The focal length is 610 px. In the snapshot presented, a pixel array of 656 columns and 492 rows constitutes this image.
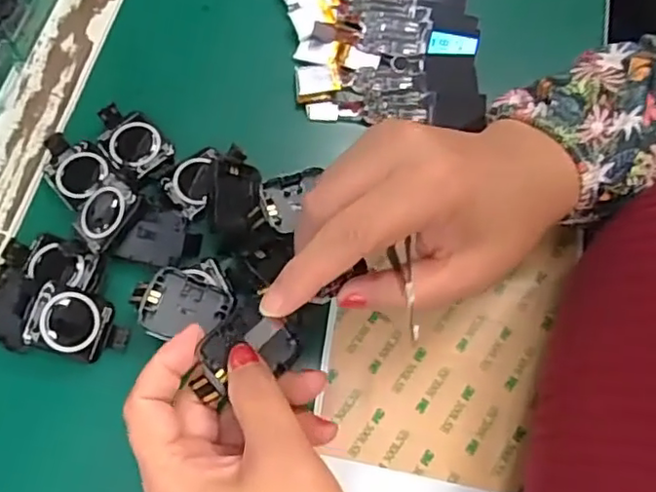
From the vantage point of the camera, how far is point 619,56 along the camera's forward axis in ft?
1.063

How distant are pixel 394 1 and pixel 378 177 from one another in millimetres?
193

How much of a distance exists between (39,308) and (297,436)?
0.469 ft

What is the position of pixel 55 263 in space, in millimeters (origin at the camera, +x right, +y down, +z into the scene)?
(-142, 9, 299)

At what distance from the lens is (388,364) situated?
1.011ft

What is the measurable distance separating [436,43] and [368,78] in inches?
1.83

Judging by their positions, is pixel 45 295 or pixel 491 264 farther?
pixel 45 295

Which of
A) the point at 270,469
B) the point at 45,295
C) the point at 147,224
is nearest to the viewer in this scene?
the point at 270,469

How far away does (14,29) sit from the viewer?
354mm

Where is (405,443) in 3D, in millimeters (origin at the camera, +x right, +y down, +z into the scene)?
(35, 93, 295)

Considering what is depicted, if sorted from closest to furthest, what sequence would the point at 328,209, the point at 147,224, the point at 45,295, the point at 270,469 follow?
the point at 270,469
the point at 328,209
the point at 45,295
the point at 147,224

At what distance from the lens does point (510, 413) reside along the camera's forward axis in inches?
12.06

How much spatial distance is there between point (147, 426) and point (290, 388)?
6.1 centimetres

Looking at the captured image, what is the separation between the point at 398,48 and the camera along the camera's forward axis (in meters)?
0.371

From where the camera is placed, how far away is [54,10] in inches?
14.56

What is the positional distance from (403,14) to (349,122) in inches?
3.09

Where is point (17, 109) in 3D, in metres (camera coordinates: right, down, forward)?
(-0.187, -0.082, 0.340)

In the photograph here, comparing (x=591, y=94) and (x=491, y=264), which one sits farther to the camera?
(x=591, y=94)

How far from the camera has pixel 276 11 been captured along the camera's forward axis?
0.391 metres

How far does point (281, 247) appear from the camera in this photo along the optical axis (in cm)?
31.6

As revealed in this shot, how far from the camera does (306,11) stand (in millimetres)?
372

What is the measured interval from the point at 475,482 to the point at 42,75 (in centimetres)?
32.6

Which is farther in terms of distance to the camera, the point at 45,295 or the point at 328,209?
the point at 45,295
